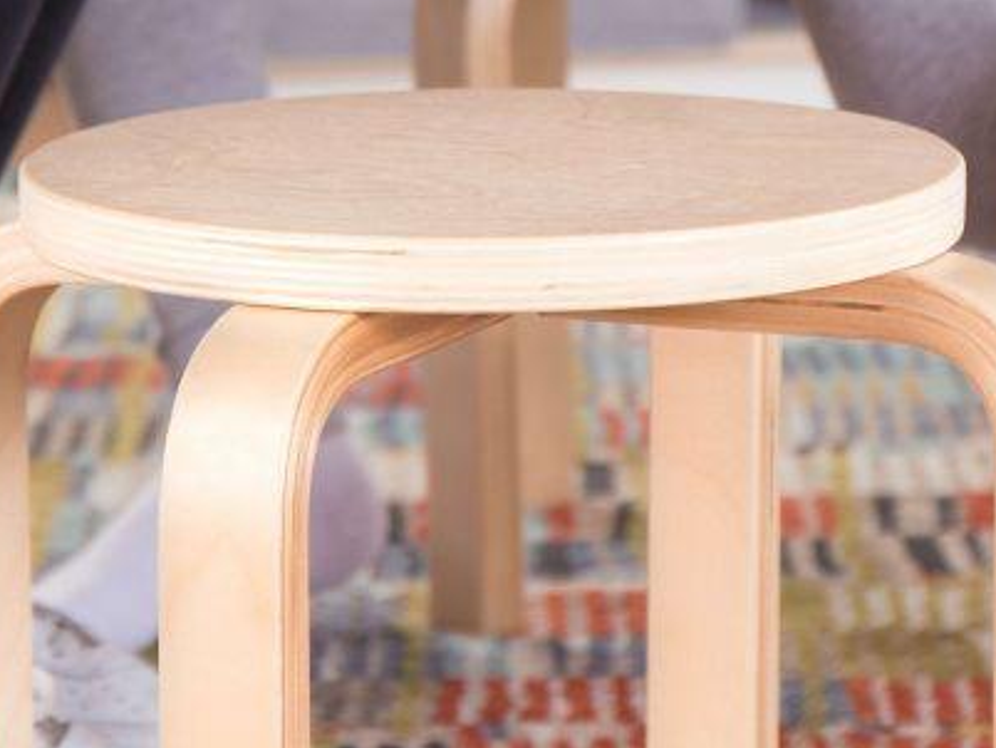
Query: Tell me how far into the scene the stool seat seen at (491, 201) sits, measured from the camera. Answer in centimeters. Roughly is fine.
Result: 129 cm
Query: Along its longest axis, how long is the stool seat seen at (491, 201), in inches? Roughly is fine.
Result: 10 in
